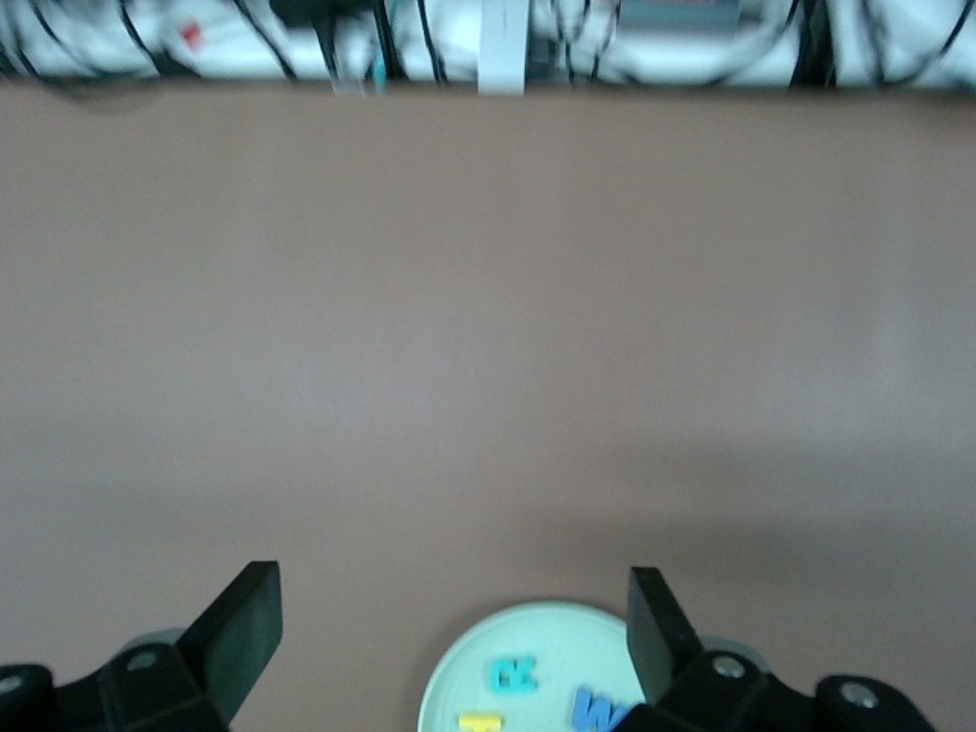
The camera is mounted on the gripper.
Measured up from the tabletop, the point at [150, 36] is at two centimetres.
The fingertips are thirty centimetres off the tabletop.
